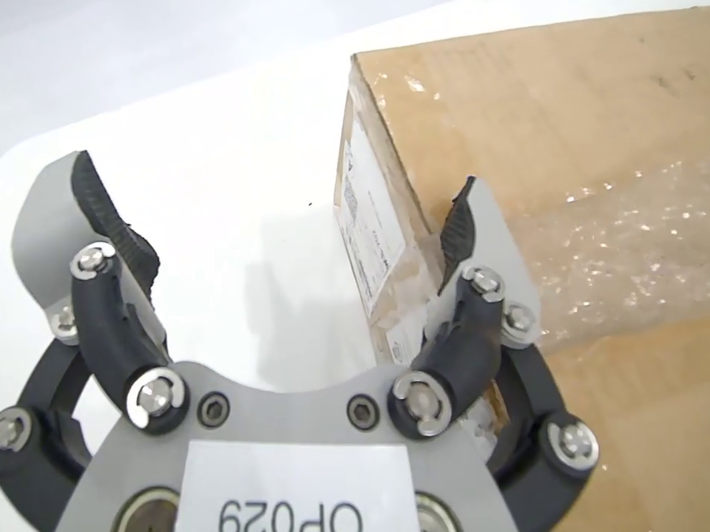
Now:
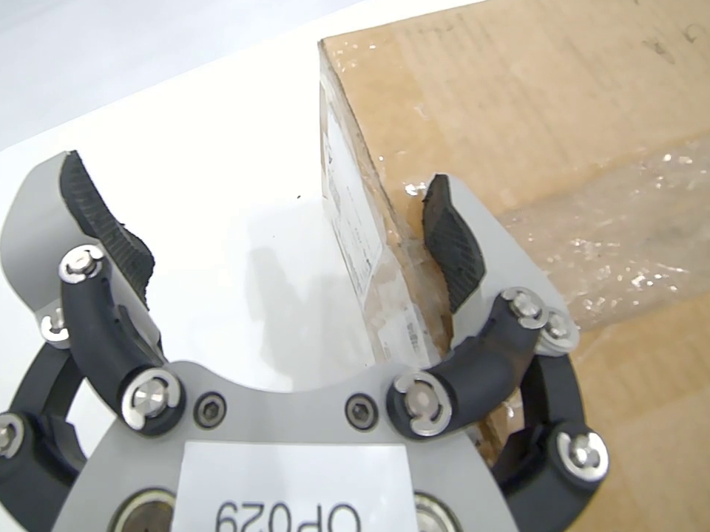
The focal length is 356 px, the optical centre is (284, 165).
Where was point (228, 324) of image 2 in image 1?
[235, 323]
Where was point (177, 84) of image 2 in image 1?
[198, 90]
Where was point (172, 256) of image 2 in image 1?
[179, 257]
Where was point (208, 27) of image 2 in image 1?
[222, 39]
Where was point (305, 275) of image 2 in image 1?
[312, 281]
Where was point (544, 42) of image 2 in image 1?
[554, 71]
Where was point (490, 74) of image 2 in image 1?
[504, 97]
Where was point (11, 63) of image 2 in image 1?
[27, 59]
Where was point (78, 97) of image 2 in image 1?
[90, 97]
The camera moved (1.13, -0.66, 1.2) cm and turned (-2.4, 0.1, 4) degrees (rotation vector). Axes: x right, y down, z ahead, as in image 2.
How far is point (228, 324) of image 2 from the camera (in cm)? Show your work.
In image 1: (235, 323)
Lens distortion: small
Corrected for the turn = (235, 323) rotated by (2.4, -0.1, -4) degrees = (246, 308)
Parallax in x = 246 - 228 = 18 px
Pixels from centre = 246 - 284 = -38 px
Depth = (focal length * move right - pixels from centre * move ahead) / parallax = (356 * 1.13 - (-38) * 1.2) / 18 = (402.28 - (-45.6)) / 18 = 447.88 / 18 = 24.9 cm
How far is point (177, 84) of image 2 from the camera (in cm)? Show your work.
In image 1: (198, 90)
Lens distortion: small
Corrected for the turn = (198, 90) rotated by (2.4, -0.1, -4) degrees = (191, 81)
Parallax in x = 191 - 177 = 14 px
Pixels from centre = 191 - 284 = -93 px
Depth = (focal length * move right - pixels from centre * move ahead) / parallax = (356 * 1.13 - (-93) * 1.2) / 14 = (402.28 - (-111.6)) / 14 = 513.88 / 14 = 36.7 cm
